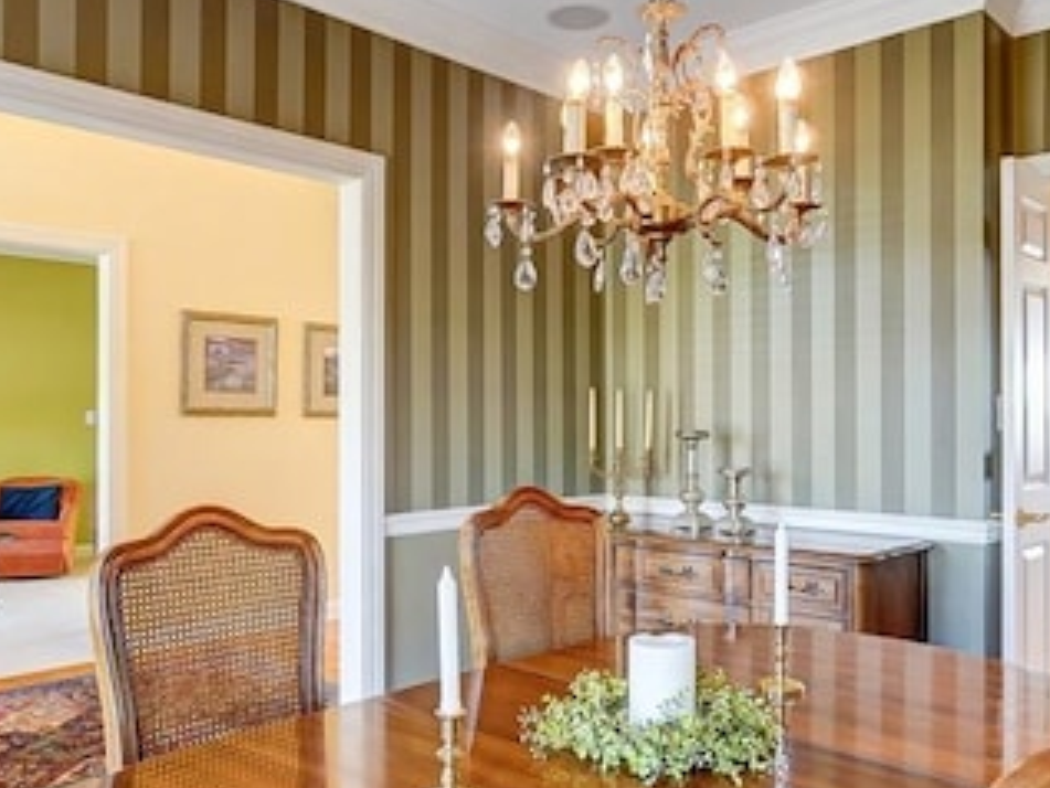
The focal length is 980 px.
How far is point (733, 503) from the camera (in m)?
3.758
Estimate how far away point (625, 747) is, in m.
1.501
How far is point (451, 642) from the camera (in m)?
1.290
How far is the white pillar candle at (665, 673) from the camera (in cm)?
151.0
